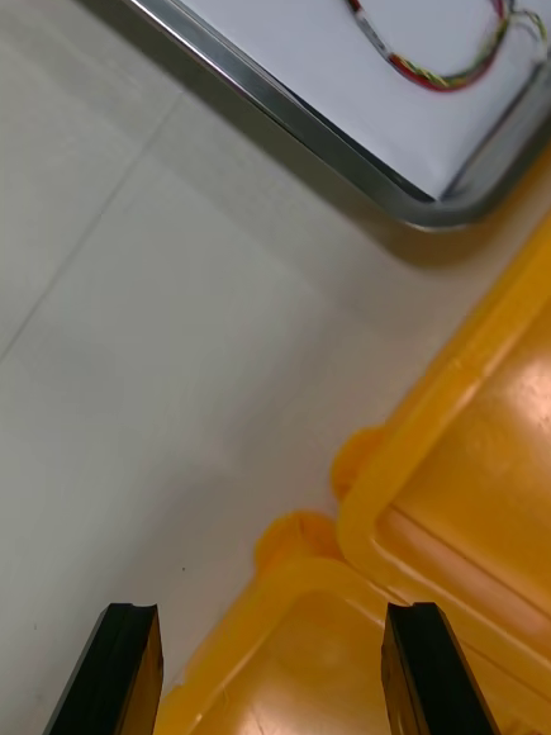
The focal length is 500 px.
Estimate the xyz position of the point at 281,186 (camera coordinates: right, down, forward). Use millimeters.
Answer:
(3, -89, 249)

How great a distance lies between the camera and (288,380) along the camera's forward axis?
26.0 cm

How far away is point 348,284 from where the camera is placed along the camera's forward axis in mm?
256

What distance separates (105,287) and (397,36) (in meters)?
0.19

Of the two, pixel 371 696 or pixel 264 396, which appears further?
pixel 371 696

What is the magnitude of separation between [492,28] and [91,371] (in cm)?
25.7

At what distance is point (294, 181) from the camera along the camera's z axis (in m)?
0.25

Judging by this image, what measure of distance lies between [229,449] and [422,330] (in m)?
0.12

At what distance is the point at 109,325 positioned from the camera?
0.25 metres

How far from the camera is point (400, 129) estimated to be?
245mm

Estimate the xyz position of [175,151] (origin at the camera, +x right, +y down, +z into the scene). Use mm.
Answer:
(-49, -106, 245)

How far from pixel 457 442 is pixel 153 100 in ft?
0.76

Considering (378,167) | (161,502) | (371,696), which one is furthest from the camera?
(371,696)

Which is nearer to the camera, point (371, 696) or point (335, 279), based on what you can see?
point (335, 279)

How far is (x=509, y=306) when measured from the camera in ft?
0.65

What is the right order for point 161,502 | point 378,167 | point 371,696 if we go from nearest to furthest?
1. point 378,167
2. point 161,502
3. point 371,696

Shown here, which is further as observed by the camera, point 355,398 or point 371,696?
point 371,696

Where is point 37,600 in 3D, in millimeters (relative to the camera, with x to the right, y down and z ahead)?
(-131, 128, 269)

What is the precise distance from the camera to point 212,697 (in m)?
0.21

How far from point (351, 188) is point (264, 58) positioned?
0.241 feet

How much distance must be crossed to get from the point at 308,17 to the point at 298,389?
18.0cm

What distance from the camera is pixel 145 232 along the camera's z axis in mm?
248

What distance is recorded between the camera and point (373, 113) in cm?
24.3
